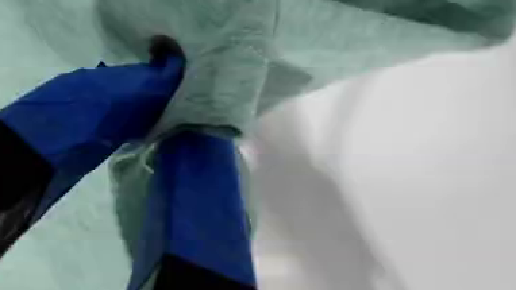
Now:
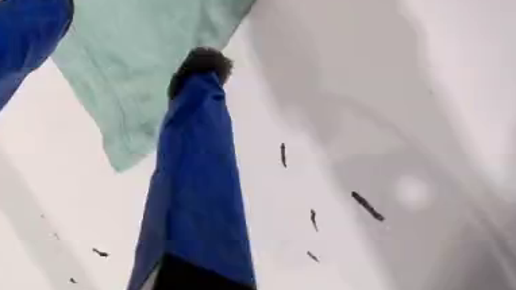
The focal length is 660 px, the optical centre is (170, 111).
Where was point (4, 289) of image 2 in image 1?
out of view
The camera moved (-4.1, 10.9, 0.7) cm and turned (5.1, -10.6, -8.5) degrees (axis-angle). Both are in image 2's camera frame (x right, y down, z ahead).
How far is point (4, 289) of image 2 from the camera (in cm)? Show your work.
In image 1: out of view, so can't triangulate
Estimated depth: about 41.7 cm
